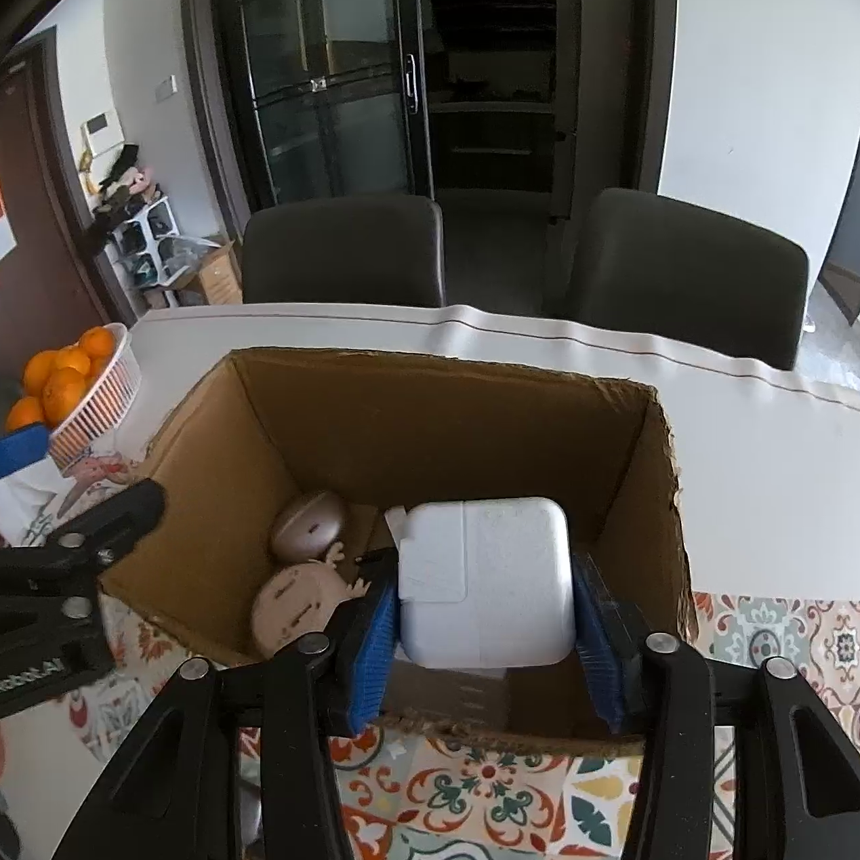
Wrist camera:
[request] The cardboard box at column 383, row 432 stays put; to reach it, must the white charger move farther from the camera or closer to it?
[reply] Farther.
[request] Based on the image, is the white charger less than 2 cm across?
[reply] No.
